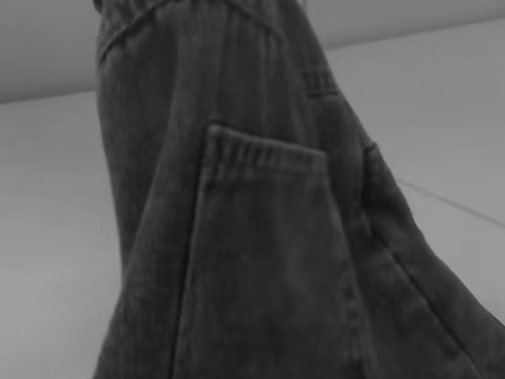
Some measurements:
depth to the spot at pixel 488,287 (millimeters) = 400
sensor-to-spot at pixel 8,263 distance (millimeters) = 430
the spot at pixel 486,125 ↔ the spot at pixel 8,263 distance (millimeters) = 421
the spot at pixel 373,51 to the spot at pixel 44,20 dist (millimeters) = 395
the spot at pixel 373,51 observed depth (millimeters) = 917
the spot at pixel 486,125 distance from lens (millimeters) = 656
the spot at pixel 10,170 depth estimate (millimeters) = 564
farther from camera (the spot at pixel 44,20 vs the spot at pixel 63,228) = spot at pixel 44,20
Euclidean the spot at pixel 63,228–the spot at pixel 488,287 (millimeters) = 253
